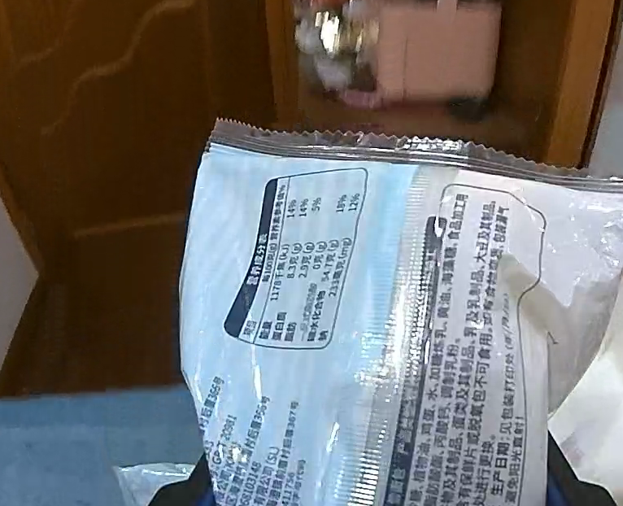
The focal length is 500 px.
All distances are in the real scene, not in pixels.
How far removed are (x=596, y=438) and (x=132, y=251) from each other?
1.360 metres

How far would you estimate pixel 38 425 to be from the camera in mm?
380

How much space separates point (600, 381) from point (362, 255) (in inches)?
14.31

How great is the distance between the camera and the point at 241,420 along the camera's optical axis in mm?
96

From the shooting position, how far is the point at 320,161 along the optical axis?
11.7 centimetres

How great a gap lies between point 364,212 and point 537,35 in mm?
562

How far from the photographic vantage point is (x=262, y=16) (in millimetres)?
1037

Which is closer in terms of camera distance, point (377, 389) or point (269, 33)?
point (377, 389)

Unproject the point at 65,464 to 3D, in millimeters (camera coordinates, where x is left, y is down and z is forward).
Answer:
(209, 165, 350)

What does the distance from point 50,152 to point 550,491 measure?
1.405m

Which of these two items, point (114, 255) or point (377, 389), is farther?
point (114, 255)

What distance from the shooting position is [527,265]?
0.310 ft

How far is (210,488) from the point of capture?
3.52 inches

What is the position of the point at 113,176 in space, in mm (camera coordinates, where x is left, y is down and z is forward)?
(543, -215, 1283)

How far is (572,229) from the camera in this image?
0.320 ft

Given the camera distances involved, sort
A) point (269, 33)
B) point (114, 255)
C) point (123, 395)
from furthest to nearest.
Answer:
point (114, 255)
point (269, 33)
point (123, 395)

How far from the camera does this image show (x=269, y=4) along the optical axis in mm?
1007

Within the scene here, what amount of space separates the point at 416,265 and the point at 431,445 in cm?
3.5

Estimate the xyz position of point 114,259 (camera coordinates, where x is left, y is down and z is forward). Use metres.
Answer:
(0.610, 0.010, 1.459)

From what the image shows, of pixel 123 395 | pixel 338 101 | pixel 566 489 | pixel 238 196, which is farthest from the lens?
pixel 338 101

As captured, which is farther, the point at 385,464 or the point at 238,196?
the point at 238,196

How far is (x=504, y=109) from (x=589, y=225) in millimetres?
643

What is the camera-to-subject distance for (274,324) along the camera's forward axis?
0.102 metres
